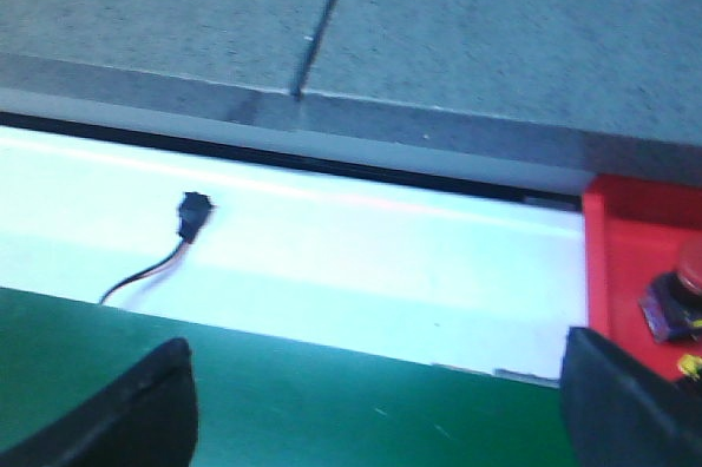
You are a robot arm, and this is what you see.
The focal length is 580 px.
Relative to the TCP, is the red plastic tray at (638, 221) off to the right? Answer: Yes.
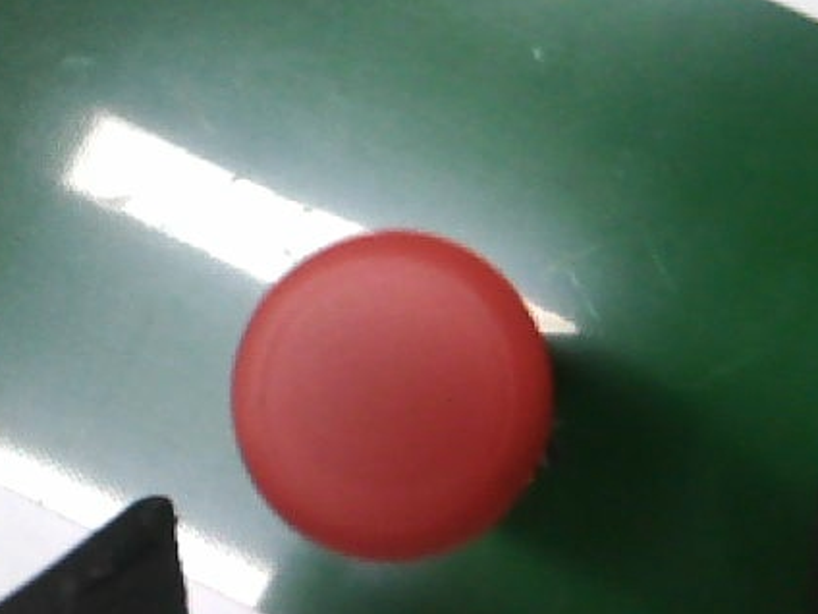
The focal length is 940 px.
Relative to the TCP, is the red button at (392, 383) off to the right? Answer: No.
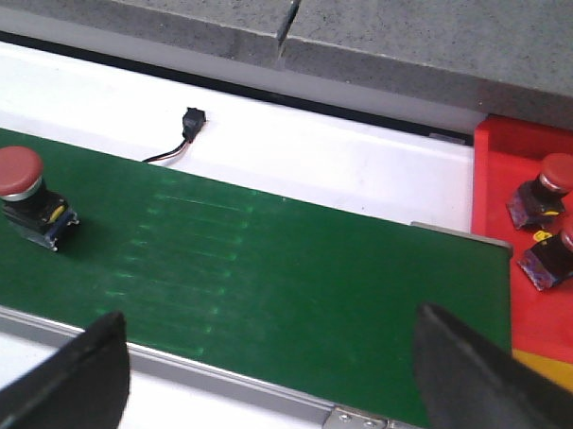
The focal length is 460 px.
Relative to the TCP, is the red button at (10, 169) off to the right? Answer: No.
